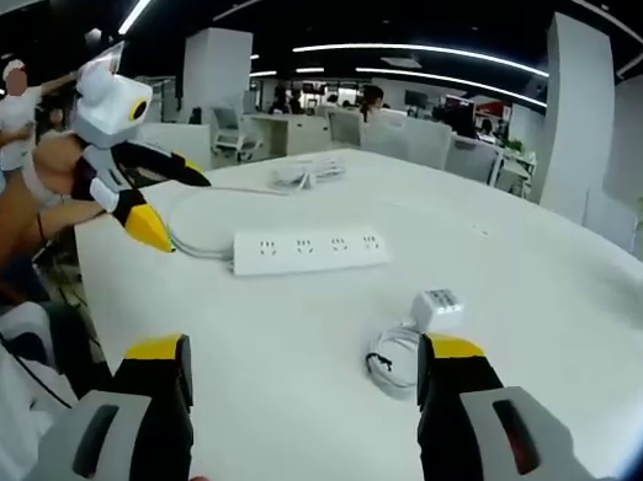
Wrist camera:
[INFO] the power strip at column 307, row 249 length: 198 mm
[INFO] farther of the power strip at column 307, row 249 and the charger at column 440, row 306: the power strip
